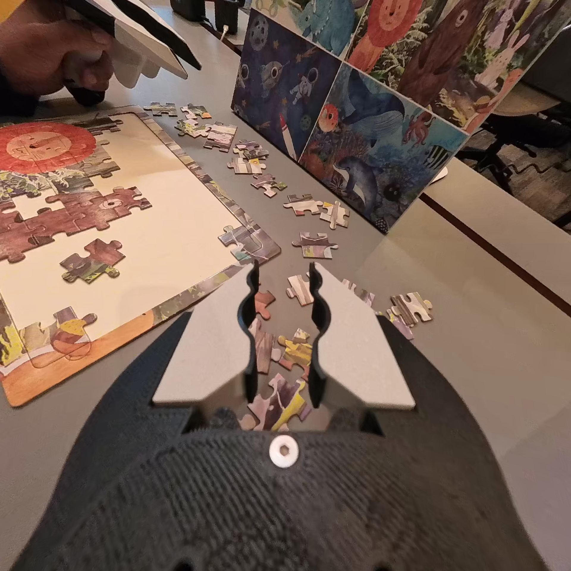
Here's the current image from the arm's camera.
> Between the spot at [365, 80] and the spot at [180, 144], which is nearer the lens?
I'd say the spot at [365, 80].
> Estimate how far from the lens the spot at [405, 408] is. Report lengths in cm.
Depth: 6.2 cm.
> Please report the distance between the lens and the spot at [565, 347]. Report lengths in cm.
The spot at [565, 347] sits about 24.5 cm away.
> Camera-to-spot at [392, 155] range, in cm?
About 25.2 cm.
